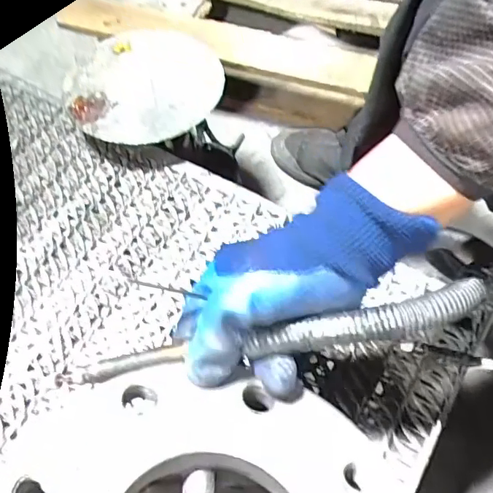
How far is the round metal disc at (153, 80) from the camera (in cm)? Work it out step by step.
Endpoints: (63, 87), (224, 87)
Real size ≈ 17.0 cm
Size in pixels = 224 - 63 = 161 px
Focal length ≈ 510 px
Distance from the camera = focal length * real size / size in pixels = 510 * 17.0 / 161 = 53.9 cm
